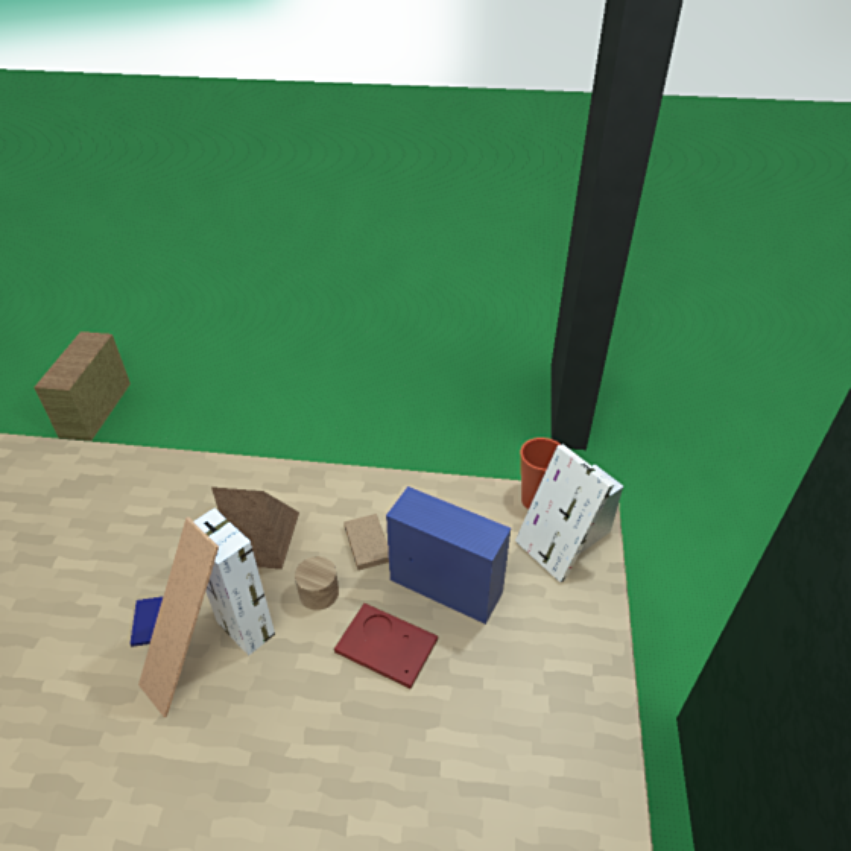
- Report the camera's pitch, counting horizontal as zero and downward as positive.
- 43°
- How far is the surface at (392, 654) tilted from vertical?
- 90°
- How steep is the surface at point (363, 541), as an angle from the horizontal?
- 0°
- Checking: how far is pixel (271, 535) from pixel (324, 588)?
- 10.2 cm
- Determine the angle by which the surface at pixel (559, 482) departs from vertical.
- 21°
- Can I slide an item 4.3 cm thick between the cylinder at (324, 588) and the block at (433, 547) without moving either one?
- Yes
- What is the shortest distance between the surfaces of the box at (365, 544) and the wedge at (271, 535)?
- 7.3 cm
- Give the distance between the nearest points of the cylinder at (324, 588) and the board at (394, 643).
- 3.9 cm
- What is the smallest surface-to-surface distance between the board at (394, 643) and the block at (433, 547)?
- 4.9 cm
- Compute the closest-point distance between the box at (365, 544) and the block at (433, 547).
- 1.3 cm
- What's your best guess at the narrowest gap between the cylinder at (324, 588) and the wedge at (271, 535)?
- 4.1 cm
